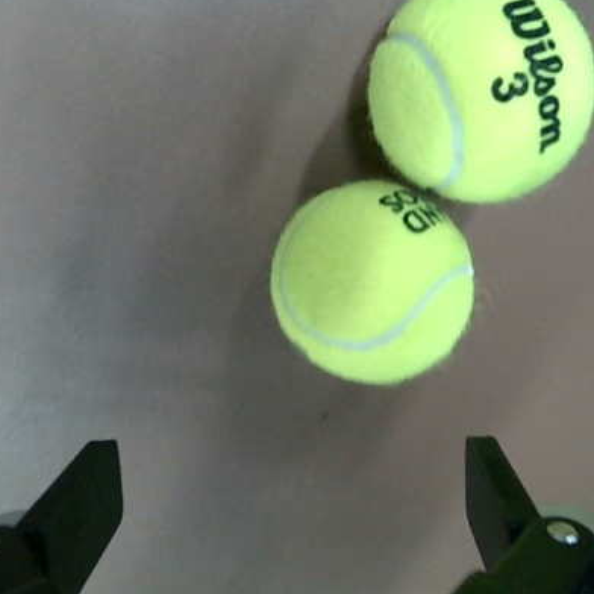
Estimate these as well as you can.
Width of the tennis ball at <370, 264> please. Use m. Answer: 0.066 metres
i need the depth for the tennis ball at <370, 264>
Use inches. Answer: 6.8 inches
